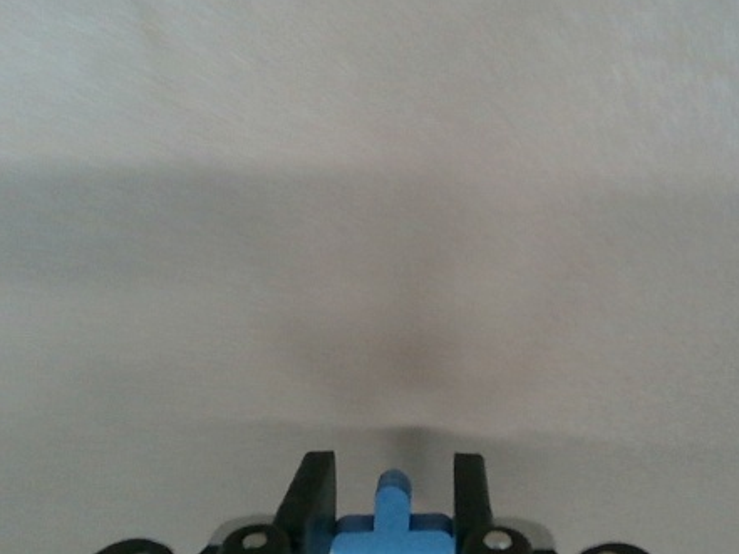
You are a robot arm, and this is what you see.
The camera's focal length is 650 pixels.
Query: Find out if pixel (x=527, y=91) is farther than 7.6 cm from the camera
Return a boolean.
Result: true
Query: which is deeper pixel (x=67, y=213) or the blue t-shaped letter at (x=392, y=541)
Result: In terms of distance to the camera, between pixel (x=67, y=213) and the blue t-shaped letter at (x=392, y=541) the larger belongs to pixel (x=67, y=213).
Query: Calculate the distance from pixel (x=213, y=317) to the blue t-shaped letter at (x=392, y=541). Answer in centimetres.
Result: The distance from pixel (x=213, y=317) to the blue t-shaped letter at (x=392, y=541) is 7.5 cm.
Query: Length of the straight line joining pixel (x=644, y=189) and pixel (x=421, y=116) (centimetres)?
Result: Pixel (x=421, y=116) lies at a distance from pixel (x=644, y=189) of about 5.8 cm.
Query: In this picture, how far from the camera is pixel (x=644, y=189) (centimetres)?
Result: Looking through the camera, pixel (x=644, y=189) is about 15.5 cm away.
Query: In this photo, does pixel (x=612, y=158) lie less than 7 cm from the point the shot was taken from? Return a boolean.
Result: false
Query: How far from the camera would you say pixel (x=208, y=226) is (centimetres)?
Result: Along the camera's viewing axis, pixel (x=208, y=226) is 17.5 cm out.
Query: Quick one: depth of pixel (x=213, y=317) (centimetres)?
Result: The depth at pixel (x=213, y=317) is 18.1 cm.
